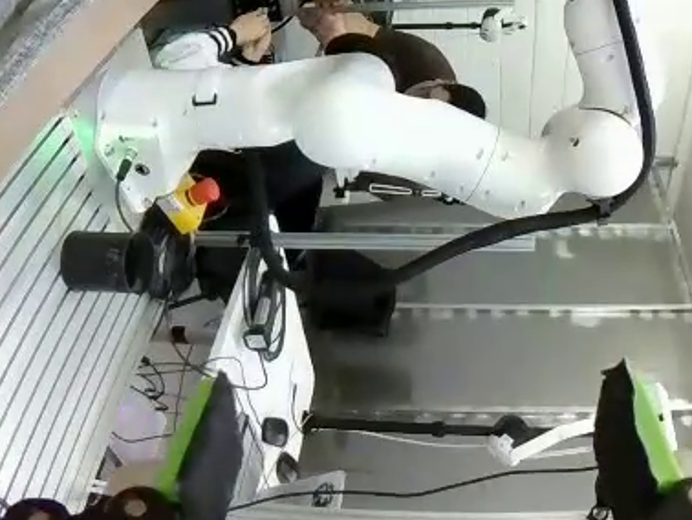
Which is more close to camera, pixel <121, 376> or pixel <681, 77>?
pixel <121, 376>
Pixel <8, 259> is how far from the camera in centimetres?
69.4 centimeters
the depth at pixel <326, 301> in centimetres?
300.8 centimeters
I'd like to know the distance between pixel <326, 301> and pixel <260, 134>. Give it in centimetres.
219.6 centimeters
Any idea how far pixel <509, 202> is from pixel <8, 259> in centimetres?
60.8 centimeters
Which one is deeper in the image, pixel <420, 464> or pixel <260, 134>?
pixel <420, 464>
